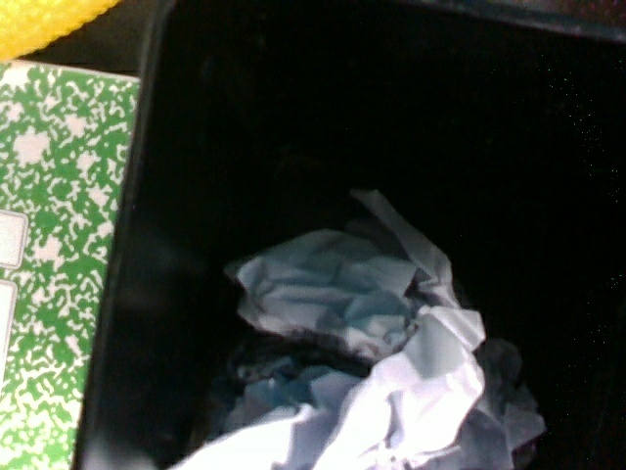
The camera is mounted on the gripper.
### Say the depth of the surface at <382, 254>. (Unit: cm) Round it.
Approximately 12cm.

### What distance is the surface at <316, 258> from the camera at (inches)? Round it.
Approximately 5in.

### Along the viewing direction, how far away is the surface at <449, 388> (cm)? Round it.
Approximately 11cm.

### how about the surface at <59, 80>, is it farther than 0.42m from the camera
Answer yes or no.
No.

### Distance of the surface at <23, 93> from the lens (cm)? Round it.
Approximately 19cm.

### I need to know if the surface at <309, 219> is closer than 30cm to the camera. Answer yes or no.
Yes.

